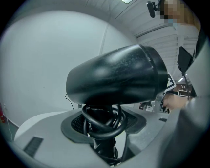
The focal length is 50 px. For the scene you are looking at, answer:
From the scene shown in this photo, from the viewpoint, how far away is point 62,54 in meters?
0.35

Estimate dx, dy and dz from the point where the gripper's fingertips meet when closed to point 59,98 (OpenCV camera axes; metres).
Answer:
(-0.446, 0.094, 0.262)

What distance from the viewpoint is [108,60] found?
0.06 m

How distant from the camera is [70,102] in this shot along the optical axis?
0.42 meters

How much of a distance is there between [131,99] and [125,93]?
0.02 m

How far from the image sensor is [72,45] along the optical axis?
0.38 meters

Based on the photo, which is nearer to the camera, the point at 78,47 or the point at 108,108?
the point at 108,108

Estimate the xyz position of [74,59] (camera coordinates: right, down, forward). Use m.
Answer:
(-0.305, -0.239, 0.413)

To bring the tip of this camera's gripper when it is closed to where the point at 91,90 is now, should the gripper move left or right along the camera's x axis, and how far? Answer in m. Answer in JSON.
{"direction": "left", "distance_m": 0.029}

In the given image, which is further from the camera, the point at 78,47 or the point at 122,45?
the point at 122,45

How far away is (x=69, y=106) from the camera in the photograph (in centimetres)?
41.6

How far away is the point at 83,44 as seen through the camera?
434 mm

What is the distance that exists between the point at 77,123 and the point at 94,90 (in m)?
0.06

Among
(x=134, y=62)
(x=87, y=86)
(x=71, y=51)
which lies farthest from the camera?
(x=71, y=51)

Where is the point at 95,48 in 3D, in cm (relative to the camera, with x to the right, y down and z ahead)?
(-10.6, -40.8, 50.6)

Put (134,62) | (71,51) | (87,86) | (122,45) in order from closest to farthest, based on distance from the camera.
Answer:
(134,62) → (87,86) → (71,51) → (122,45)

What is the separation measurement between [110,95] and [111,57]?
0.172ft

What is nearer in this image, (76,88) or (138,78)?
(138,78)

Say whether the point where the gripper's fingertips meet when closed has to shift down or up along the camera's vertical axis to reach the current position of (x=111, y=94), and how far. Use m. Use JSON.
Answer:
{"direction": "up", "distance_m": 0.038}

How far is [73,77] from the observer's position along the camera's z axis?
8.5 cm

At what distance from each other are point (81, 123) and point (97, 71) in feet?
0.32

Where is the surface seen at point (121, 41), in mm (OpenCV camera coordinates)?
(294, -752, 697)

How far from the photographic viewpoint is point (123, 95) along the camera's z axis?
63 millimetres

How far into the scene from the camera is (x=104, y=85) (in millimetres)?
64

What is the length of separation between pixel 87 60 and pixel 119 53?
51.2 centimetres

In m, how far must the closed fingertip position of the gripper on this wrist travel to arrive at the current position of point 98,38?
0.74
